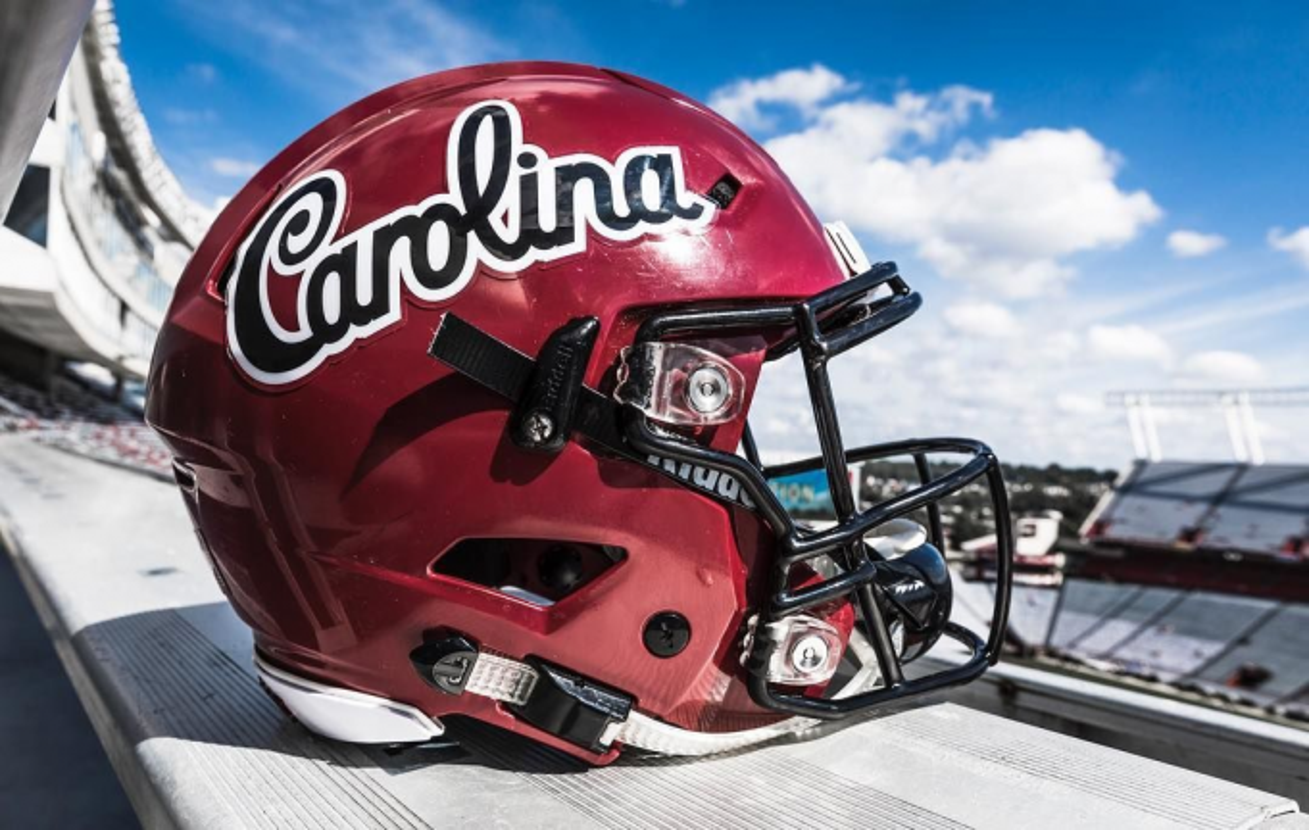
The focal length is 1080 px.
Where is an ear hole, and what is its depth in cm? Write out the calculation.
Position in the image: (527, 565)
Edge pixels: (433, 565), (625, 558)
Apparent size = √((625 - 433)² + (565 - 558)²) = 192 px
Actual size ≈ 8.0 cm
Distance = focal length · actual size / apparent size = 1080 · 8.0 / 192 = 45.0 cm
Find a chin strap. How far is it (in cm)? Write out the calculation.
Position in the image: (644, 727)
Edge pixels: (464, 692), (871, 688)
Apparent size = √((871 - 464)² + (692 - 688)²) = 407 px
Actual size ≈ 15.4 cm
Distance = focal length · actual size / apparent size = 1080 · 15.4 / 407 = 40.9 cm
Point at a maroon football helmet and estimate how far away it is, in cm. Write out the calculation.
Position in the image: (546, 427)
Edge pixels: (200, 248), (990, 663)
Apparent size = √((990 - 200)² + (663 - 248)²) = 892 px
Actual size ≈ 33.0 cm
Distance = focal length · actual size / apparent size = 1080 · 33.0 / 892 = 40.0 cm
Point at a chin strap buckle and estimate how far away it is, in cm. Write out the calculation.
Position in the image: (554, 387)
Edge pixels: (529, 448), (583, 317)
Apparent size = √((583 - 529)² + (448 - 317)²) = 142 px
Actual size ≈ 5.0 cm
Distance = focal length · actual size / apparent size = 1080 · 5.0 / 142 = 38.0 cm
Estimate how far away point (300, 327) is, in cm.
38.8
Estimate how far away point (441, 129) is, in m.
0.41
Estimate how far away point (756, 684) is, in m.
0.41
